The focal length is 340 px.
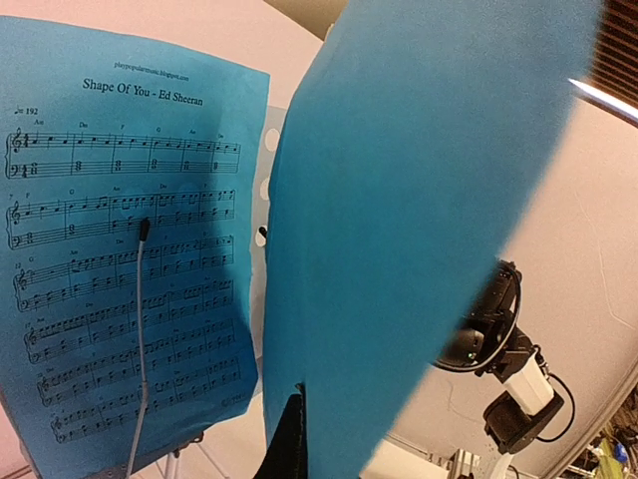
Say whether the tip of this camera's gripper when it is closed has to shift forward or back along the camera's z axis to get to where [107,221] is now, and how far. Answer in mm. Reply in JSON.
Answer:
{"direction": "forward", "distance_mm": 79}

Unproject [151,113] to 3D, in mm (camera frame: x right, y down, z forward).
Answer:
(-92, -70, 174)

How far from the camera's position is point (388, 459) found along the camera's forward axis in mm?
730

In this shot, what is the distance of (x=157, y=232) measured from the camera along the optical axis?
0.203m

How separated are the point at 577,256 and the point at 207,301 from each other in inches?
29.07

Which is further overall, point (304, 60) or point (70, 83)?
point (304, 60)

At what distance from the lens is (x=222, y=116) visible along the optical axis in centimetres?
21.6

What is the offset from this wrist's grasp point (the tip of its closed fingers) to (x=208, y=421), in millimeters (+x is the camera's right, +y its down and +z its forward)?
(-88, 112, 164)

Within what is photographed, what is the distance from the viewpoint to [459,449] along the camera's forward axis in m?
0.764

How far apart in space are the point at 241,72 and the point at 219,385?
25.2 centimetres

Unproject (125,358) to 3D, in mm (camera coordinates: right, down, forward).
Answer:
(-130, 88, 202)

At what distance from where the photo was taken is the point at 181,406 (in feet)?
0.786

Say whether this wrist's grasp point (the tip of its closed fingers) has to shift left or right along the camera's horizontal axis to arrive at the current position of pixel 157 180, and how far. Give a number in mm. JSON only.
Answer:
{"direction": "left", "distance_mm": 94}

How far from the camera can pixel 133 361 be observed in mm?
208

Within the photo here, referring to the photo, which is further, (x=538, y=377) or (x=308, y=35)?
(x=308, y=35)

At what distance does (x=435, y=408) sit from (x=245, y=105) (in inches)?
34.40

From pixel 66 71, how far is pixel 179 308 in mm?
178

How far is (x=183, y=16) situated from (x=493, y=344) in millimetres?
608

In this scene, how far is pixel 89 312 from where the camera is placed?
17.4 cm

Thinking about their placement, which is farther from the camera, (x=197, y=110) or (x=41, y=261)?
(x=197, y=110)

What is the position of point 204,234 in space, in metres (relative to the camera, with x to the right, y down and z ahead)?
(-0.076, 0.000, 0.236)

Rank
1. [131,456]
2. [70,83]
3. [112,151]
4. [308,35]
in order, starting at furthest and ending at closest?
[308,35], [131,456], [112,151], [70,83]

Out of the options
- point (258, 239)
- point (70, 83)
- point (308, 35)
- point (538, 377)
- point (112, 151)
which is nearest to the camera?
point (70, 83)

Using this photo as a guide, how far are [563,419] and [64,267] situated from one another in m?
1.023

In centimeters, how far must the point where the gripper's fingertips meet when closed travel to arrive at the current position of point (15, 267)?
16.0

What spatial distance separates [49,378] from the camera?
0.153 m

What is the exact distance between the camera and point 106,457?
18.4 centimetres
